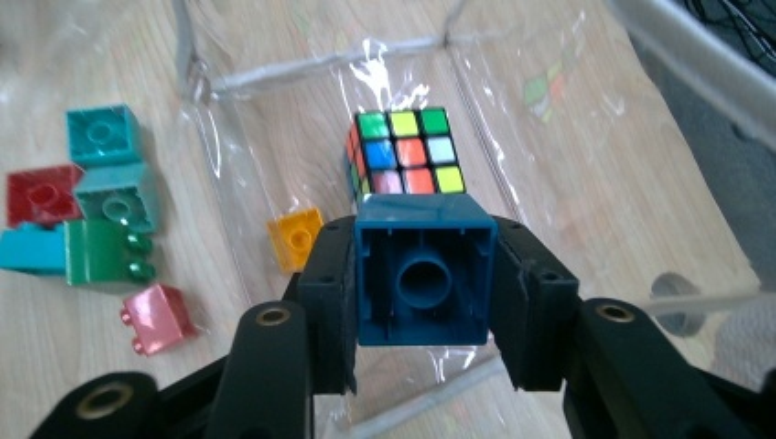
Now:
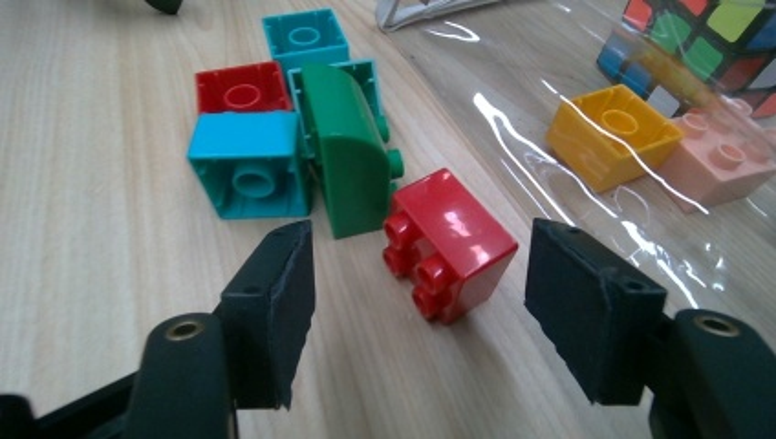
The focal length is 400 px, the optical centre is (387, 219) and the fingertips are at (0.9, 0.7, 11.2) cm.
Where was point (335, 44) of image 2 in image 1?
[121, 148]
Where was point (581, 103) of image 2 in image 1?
[281, 224]
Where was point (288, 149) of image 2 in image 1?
[62, 263]
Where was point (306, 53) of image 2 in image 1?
[97, 157]
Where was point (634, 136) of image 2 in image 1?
[303, 252]
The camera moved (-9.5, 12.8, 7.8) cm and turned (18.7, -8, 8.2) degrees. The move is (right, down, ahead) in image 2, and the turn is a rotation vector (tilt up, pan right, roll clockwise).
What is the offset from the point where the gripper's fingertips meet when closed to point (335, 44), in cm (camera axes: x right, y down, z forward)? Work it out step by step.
In image 1: (121, 148)
Lens distortion: small
Without the rotation = (121, 148) rotated by (-18.7, 8, -8.2) degrees = (195, 312)
Disparity in y = 312 − 44 = 268 px
Pixels from centre = 312 − 219 = 93 px
Depth = (focal length × move down − pixels from centre × move ahead) / disparity = (400 × 12.8 − 93 × 7.8) / 268 = (5120 − 725.4) / 268 = 4394.6 / 268 = 16.4 cm
Right of the camera = (x − centre x) × depth / focal length = (335 − 387) × 16.4 / 400 = -2.1 cm
Down from the camera = (y − centre y) × depth / focal length = (44 − 219) × 16.4 / 400 = -7.2 cm
Offset = (right, down, depth) − fingertips = (-2.1, -7.2, 16.4) − (0.9, 0.7, 11.2) = (-3.0, -7.9, 5.2) cm
Between the fingers? no
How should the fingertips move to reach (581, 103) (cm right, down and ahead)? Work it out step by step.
In image 1: (281, 224)
Lens distortion: small
Without the rotation = (281, 224) rotated by (-18.7, 8, -8.2) degrees = (346, 370)
Disparity in y = 370 − 103 = 267 px
Pixels from centre = 370 − 219 = 151 px
Depth = (focal length × move down − pixels from centre × move ahead) / disparity = (400 × 12.8 − 151 × 7.8) / 267 = (5120 − 1177.8) / 267 = 3942.2 / 267 = 14.8 cm
Right of the camera = (x − centre x) × depth / focal length = (581 − 387) × 14.8 / 400 = 7.2 cm
Down from the camera = (y − centre y) × depth / focal length = (103 − 219) × 14.8 / 400 = -4.3 cm
Offset = (right, down, depth) − fingertips = (7.2, -4.3, 14.8) − (0.9, 0.7, 11.2) = (6.3, -5.0, 3.6) cm
Between the fingers? no
